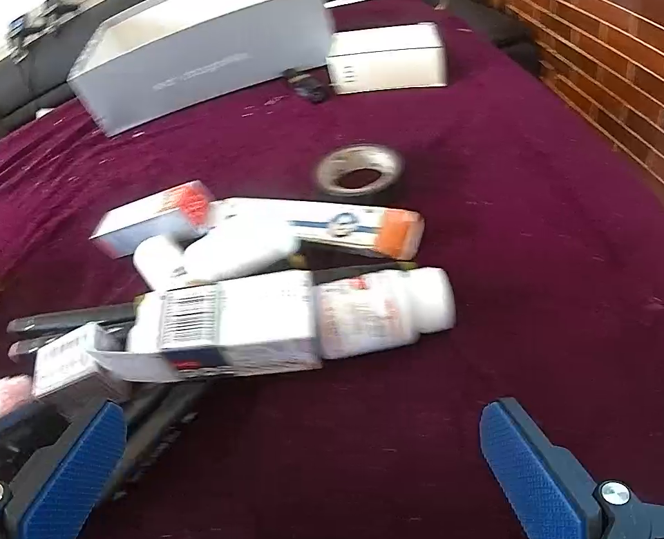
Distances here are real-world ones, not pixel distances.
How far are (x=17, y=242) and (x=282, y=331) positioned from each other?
14.06 inches

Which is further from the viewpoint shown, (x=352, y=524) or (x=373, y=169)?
(x=373, y=169)

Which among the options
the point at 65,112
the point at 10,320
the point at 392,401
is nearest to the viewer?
the point at 392,401

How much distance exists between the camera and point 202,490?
17.6cm

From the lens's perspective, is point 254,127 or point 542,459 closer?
point 542,459

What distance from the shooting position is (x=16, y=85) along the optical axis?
45.80 inches

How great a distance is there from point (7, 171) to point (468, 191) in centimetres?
62.0

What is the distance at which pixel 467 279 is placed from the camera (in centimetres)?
22.8

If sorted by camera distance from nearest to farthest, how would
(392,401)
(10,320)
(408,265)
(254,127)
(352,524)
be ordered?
(352,524)
(392,401)
(408,265)
(10,320)
(254,127)

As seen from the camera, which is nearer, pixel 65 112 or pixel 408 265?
pixel 408 265

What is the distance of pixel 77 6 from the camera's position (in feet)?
3.92

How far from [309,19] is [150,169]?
0.726ft

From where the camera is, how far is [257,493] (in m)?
0.17

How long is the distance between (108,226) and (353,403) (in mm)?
218

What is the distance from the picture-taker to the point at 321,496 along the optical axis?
0.549 feet

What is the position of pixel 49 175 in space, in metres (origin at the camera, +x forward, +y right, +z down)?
(0.435, -0.346, -0.121)

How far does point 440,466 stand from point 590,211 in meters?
0.19

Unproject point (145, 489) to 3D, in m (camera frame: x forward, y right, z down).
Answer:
(0.179, -0.092, 0.110)

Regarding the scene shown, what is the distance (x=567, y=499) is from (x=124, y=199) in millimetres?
387

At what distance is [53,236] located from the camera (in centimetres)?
34.3

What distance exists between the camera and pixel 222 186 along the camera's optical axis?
13.00 inches

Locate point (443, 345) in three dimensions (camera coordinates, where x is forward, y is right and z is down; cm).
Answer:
(20.6, 5.6, 3.7)

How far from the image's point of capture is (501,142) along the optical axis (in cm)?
30.1
